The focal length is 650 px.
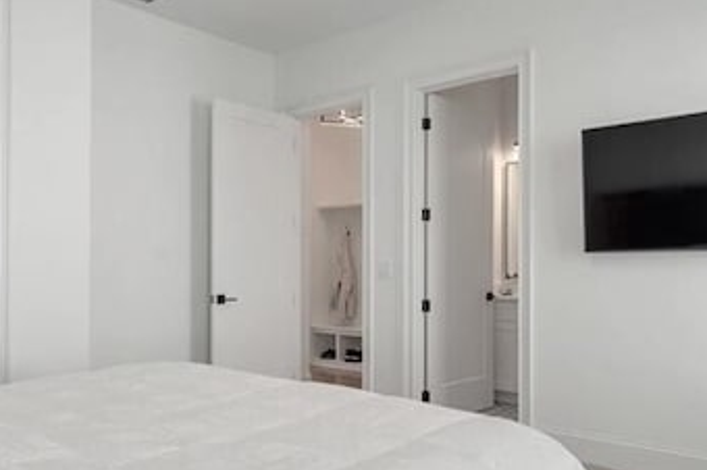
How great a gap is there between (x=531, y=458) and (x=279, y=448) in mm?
560

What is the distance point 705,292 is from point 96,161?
11.6 feet

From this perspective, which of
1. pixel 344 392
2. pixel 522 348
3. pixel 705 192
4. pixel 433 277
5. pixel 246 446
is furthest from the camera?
pixel 433 277

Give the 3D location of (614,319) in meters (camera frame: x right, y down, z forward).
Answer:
(1.39, 0.45, 3.38)

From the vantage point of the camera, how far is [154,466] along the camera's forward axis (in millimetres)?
1281

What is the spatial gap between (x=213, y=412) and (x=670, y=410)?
2458 millimetres

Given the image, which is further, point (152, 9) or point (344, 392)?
point (152, 9)

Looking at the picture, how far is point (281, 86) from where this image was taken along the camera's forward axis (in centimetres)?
522

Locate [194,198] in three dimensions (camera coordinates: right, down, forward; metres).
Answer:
(-1.12, -0.25, 4.64)

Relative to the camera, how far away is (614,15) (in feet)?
11.3

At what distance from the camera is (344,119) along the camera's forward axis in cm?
589

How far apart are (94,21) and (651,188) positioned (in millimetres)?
3379

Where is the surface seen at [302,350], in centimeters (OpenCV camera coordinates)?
(-42, 97, 541)

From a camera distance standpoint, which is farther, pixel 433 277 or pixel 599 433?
pixel 433 277

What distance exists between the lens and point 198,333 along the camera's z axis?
4571 millimetres

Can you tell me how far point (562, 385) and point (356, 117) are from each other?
338cm

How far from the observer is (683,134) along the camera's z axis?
122 inches

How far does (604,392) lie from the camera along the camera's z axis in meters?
3.40

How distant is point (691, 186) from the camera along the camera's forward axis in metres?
3.07

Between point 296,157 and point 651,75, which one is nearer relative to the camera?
point 651,75

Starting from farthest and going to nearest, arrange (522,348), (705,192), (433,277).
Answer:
(433,277)
(522,348)
(705,192)

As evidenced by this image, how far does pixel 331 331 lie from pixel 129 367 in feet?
13.4

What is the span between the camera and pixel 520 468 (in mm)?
1375
